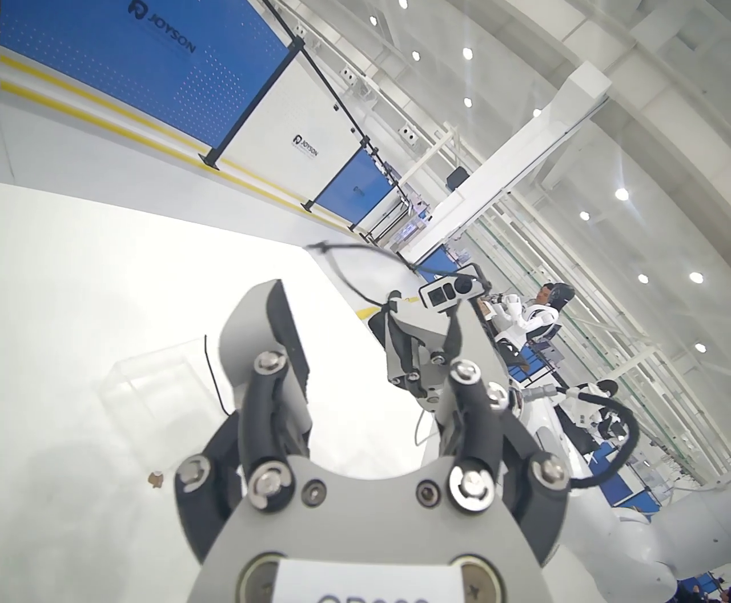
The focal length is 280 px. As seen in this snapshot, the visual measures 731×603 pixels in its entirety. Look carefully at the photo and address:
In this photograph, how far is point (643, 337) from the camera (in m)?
4.56

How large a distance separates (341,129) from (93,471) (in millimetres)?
3282

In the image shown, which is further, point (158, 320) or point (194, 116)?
point (194, 116)

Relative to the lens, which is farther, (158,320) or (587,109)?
(587,109)

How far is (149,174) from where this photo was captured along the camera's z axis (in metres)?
1.56

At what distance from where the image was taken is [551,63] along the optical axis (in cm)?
351.1

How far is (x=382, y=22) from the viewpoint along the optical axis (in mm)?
4649

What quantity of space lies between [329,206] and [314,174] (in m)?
0.75

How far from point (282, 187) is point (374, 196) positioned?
1713 millimetres

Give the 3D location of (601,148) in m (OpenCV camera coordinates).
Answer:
(3.458, -2.323, 3.873)

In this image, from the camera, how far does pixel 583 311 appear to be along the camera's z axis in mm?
5243

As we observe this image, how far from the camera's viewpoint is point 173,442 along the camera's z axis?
0.784 ft

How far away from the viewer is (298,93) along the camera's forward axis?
2216mm

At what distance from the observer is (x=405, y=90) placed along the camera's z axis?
520.2cm

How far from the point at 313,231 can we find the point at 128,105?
193.9 centimetres

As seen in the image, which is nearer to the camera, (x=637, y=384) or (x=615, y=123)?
(x=615, y=123)

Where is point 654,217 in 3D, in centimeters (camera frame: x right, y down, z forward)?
(425.0, -126.6, 380.4)
